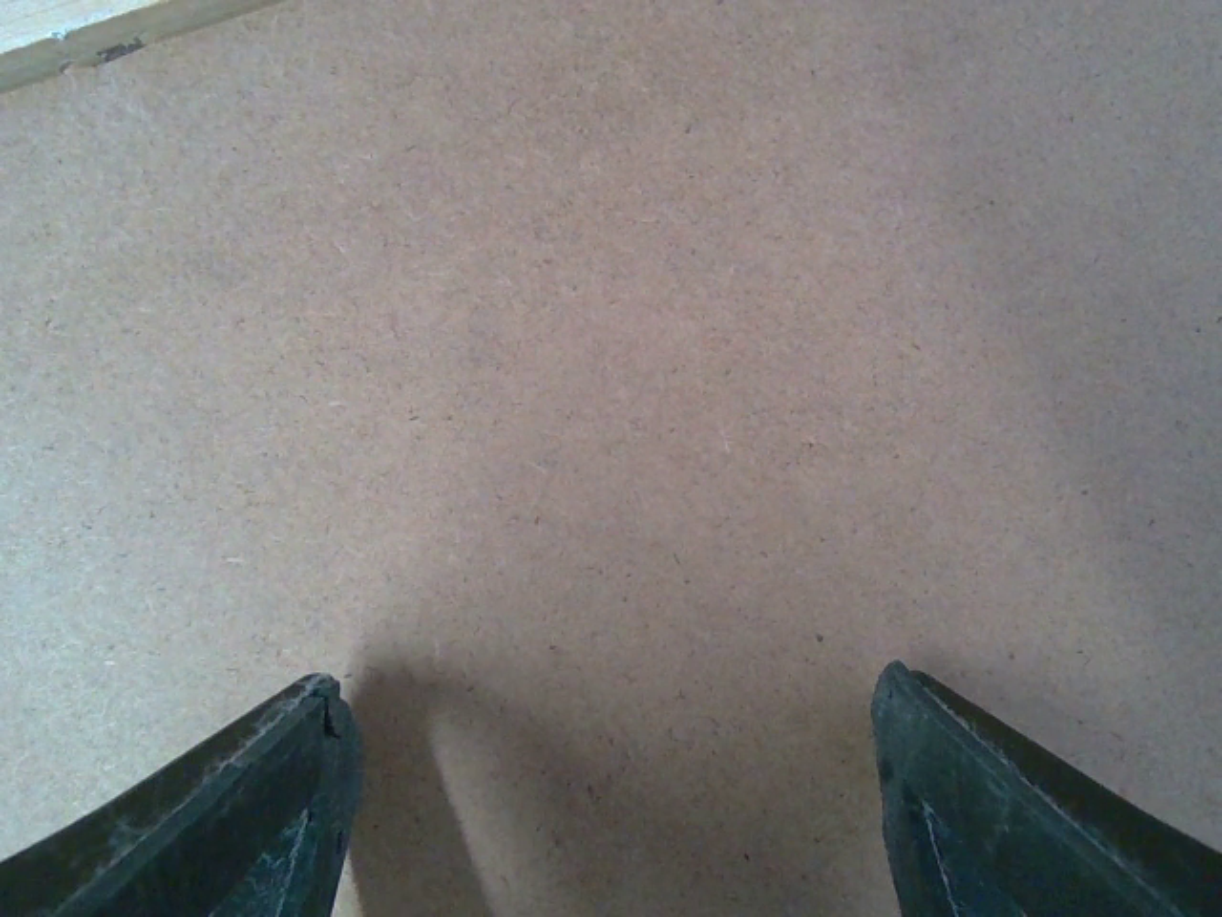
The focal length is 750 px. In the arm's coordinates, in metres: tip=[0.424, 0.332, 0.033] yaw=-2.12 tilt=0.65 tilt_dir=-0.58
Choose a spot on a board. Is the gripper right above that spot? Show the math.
Board: at (611, 344)
Going straight down, the gripper lands at: (615, 698)
Offset right in the picture ≈ 0.000 m
Offset up in the picture ≈ 0.057 m
Picture right, in the arm's axes = (cos(yaw), sin(yaw)) = (cos(-2.12), sin(-2.12)) = (-0.522, -0.853)
Picture up, in the arm's axes = (-sin(yaw), cos(yaw)) = (0.853, -0.522)
Move = offset right × picture right + offset up × picture up = 0.000 × (-0.522, -0.853) + 0.057 × (0.853, -0.522) = (0.049, -0.030) m
New position = tip + move = (0.424, 0.332) + (0.049, -0.030) = (0.473, 0.302) m
Length of the move = √(0.049² + (-0.030)²) = 0.057 m
Lined up (within 0.02 m)? 0.057 ≥ 0.02, so no
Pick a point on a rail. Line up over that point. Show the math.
Rail: at (96, 42)
Going straight down, the gripper lands at: (615, 698)
Offset right in the picture ≈ -0.095 m
Offset up in the picture ≈ 0.117 m
Picture right, in the arm's axes = (cos(yaw), sin(yaw)) = (cos(-2.12), sin(-2.12)) = (-0.522, -0.853)
Picture up, in the arm's axes = (-sin(yaw), cos(yaw)) = (0.853, -0.522)
Move = offset right × picture right + offset up × picture up = -0.095 × (-0.522, -0.853) + 0.117 × (0.853, -0.522) = (0.149, 0.020) m
New position = tip + move = (0.424, 0.332) + (0.149, 0.020) = (0.573, 0.352) m
Length of the move = √(0.149² + 0.020²) = 0.150 m
Lined up to begin with (within 0.02 m)? 0.150 ≥ 0.02, so no
